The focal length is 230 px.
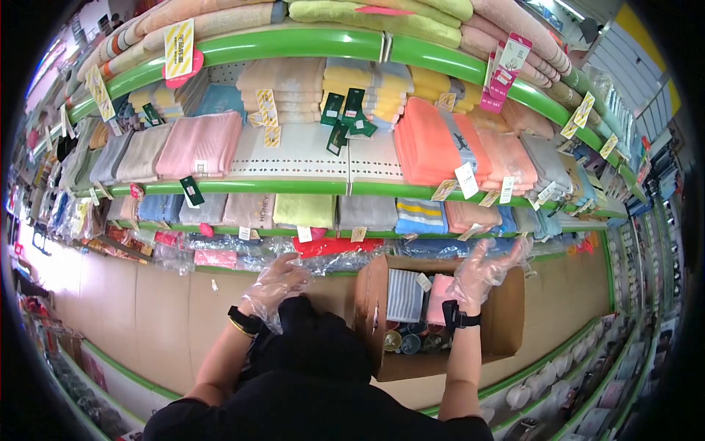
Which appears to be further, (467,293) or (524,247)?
(467,293)

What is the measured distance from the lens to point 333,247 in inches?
36.49

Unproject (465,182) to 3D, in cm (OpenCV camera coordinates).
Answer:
(22.4, -6.7, 41.4)

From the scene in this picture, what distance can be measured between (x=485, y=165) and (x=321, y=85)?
383mm

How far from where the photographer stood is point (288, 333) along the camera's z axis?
0.443m

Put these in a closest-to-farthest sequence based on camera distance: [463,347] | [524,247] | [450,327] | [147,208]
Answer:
[524,247] → [463,347] → [450,327] → [147,208]

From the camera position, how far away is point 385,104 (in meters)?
0.449

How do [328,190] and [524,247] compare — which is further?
[328,190]

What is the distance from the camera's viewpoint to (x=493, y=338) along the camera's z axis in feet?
1.994

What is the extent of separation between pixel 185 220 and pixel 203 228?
0.073 m

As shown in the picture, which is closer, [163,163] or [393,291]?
[163,163]

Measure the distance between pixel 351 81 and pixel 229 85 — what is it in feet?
1.326

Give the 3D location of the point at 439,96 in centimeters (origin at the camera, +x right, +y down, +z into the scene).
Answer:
(19.0, -26.5, 42.6)

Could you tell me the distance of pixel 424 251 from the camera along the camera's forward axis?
1002 mm

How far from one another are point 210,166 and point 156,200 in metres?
0.477

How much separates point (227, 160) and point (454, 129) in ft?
1.638

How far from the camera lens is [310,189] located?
0.474 m

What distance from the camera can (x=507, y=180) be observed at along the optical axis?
44.6 cm

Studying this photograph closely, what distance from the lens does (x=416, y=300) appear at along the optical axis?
79.3cm

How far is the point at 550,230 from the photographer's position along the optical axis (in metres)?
0.810

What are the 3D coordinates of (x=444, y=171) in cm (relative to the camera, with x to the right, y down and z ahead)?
(17.7, -8.6, 41.3)

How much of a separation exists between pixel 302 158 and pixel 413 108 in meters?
0.262

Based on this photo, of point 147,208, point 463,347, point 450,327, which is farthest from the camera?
point 147,208
